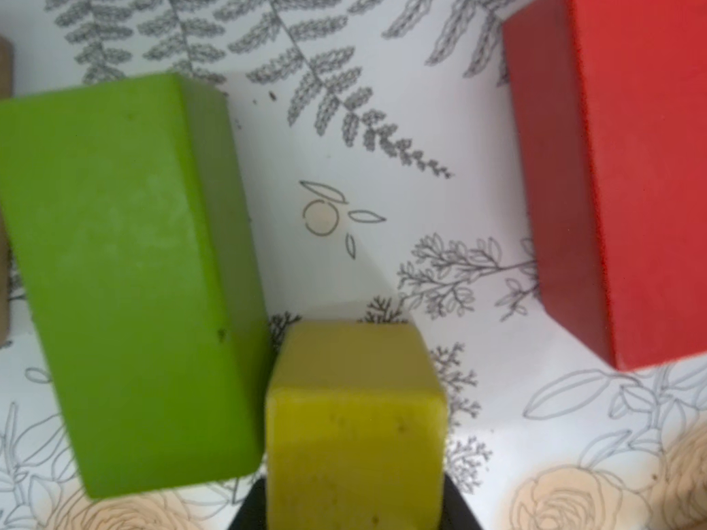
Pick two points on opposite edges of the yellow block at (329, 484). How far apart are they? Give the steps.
Actual size ≈ 2.8 cm
Edges: (266, 484), (443, 484)
Size in the image = 443 - 266 = 177 px
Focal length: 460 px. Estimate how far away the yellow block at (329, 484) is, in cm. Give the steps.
Distance = focal length · actual size / size in the image = 460 · 2.8 / 177 = 7.3 cm
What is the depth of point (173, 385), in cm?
7.2
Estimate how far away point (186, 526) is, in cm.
11.1
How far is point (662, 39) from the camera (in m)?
0.07
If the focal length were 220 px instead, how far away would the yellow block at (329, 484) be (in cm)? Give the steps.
Distance = focal length · actual size / size in the image = 220 · 2.8 / 177 = 3.5 cm
